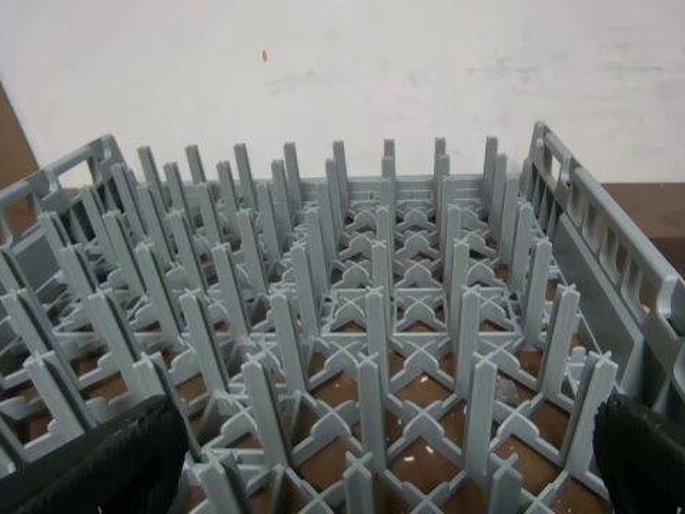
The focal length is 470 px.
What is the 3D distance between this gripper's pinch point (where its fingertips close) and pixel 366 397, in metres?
0.131

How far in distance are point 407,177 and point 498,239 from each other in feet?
0.557

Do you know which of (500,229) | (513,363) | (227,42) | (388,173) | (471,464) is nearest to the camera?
(471,464)

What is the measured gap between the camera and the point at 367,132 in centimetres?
57.8

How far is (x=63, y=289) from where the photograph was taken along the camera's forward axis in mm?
452

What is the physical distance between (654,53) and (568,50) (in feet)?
0.310

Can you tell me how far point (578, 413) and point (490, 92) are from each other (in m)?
0.419

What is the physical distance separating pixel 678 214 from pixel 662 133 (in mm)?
110

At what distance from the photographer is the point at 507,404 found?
282 mm

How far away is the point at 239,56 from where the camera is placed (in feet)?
1.836

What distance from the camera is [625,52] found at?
48.7 cm

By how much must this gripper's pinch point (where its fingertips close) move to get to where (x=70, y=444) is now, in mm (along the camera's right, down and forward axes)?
(-49, -5, -21)

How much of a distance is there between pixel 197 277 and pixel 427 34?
362 millimetres

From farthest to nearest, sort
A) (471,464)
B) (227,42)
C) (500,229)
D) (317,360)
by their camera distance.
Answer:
(227,42), (500,229), (317,360), (471,464)

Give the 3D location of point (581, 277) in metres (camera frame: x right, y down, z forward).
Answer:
(0.183, 0.016, 0.340)

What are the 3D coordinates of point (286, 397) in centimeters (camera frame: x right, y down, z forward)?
(-3.4, 8.8, 29.3)

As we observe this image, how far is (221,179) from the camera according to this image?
483 mm

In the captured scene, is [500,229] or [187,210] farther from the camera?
[187,210]

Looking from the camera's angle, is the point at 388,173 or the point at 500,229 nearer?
the point at 500,229

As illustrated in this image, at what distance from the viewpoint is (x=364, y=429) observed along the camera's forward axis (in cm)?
23.2

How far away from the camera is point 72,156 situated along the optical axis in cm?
48.9

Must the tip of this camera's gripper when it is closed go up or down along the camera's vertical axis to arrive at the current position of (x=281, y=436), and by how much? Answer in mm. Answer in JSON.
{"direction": "down", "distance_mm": 60}

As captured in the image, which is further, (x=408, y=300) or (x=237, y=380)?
(x=408, y=300)

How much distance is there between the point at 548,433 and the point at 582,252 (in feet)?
0.477

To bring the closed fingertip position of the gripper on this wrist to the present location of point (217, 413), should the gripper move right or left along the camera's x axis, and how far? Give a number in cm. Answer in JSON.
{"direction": "left", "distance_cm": 8.6}

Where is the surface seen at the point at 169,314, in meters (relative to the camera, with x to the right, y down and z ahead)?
(-0.128, 0.043, 0.357)

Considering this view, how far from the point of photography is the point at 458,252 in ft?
0.996
